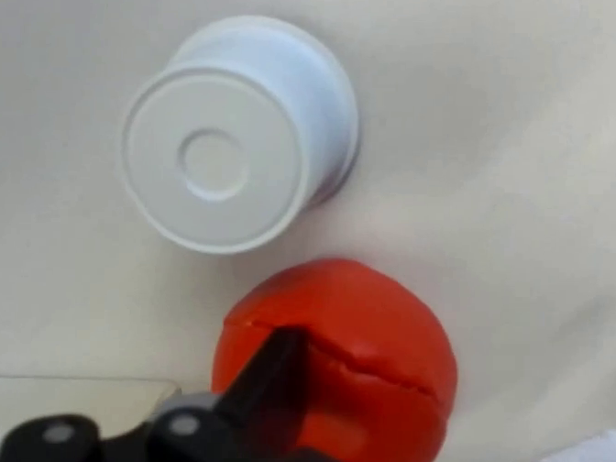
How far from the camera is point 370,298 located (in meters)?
0.157

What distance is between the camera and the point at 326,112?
0.475 feet

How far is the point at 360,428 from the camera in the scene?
0.147 m

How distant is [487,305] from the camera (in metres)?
0.183

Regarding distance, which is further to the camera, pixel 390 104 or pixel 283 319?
pixel 390 104

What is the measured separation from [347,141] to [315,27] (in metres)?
0.029

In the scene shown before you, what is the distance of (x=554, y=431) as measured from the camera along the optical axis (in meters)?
0.191

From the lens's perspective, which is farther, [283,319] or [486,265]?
[486,265]

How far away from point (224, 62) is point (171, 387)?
105 mm

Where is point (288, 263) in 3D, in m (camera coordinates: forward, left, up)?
(0.185, 0.005, -0.009)

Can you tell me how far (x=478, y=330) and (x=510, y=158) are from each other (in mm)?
49

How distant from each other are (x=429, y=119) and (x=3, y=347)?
5.38 inches

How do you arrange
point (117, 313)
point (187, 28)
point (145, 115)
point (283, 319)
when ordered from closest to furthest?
point (145, 115) → point (283, 319) → point (187, 28) → point (117, 313)

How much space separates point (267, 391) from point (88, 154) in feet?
0.299

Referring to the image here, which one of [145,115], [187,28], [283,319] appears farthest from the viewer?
[187,28]

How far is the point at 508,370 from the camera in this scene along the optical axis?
18.8cm

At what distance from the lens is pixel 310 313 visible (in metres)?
0.150

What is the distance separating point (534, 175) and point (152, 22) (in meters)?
0.104

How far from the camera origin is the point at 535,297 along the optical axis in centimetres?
18.2

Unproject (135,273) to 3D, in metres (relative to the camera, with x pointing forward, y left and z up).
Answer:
(0.189, 0.048, -0.012)

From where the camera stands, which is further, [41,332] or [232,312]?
[41,332]

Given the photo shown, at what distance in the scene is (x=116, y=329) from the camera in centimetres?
19.4

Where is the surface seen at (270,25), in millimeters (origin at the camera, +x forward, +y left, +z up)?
(159, 8, 48)
